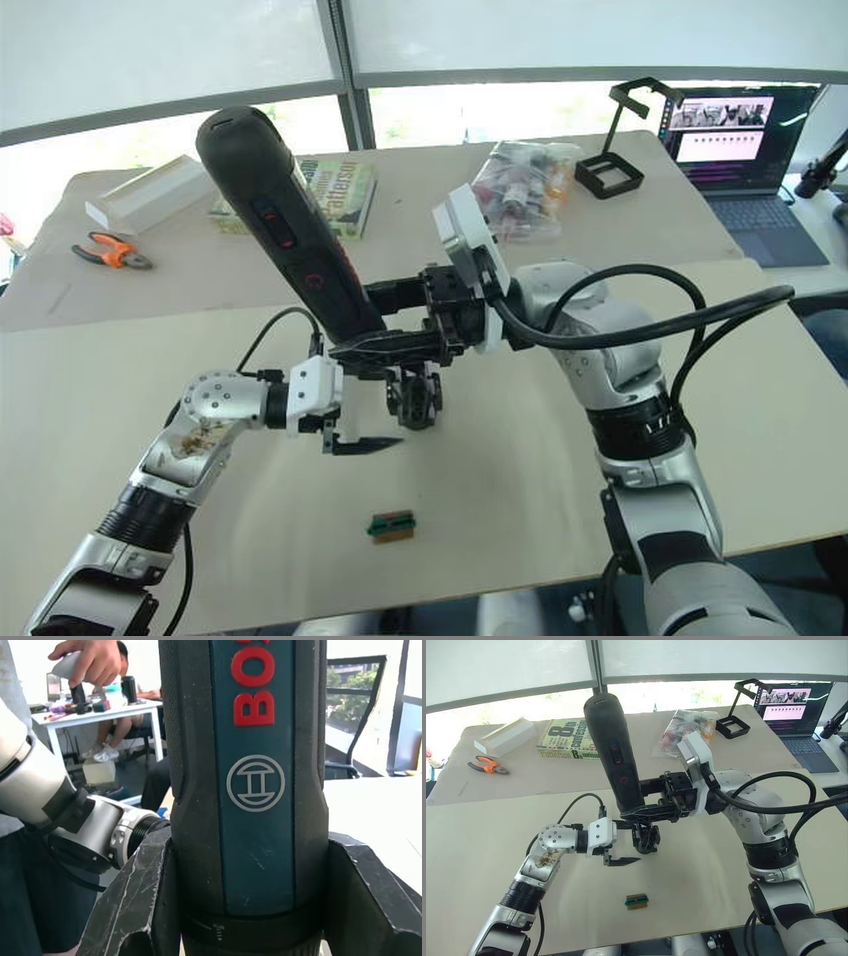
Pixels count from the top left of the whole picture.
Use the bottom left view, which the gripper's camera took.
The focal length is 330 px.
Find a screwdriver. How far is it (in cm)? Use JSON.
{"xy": [245, 768], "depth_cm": 6.6}
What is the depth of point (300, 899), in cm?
7.7
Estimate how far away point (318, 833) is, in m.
0.074
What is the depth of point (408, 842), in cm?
46.4
